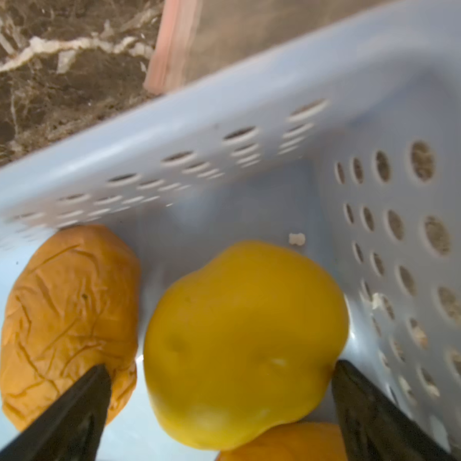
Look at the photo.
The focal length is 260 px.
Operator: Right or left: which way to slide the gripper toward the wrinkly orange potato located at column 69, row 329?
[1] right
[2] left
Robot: 2
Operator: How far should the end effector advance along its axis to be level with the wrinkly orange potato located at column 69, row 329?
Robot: 0.7 centimetres.
